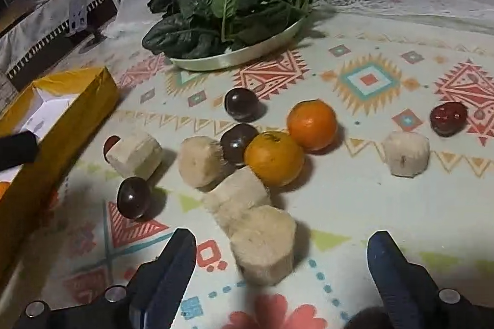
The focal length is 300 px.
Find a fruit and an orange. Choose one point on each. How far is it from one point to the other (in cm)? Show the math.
Fruit: pixel (313, 127), depth ≈ 17.8 cm
Orange: pixel (275, 158), depth ≈ 16.2 cm
Gap in the image plane ≈ 2.9 cm
Depth gap = 17.8 - 16.2 = 1.6 cm
Total distance = √(gap in the image plane² + depth gap²) = √(2.9² + 1.6²) = 3.3 cm
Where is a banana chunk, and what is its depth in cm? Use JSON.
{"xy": [406, 151], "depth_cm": 15.8}
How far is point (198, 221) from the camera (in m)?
0.18
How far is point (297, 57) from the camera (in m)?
0.28
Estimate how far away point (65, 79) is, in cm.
32.4
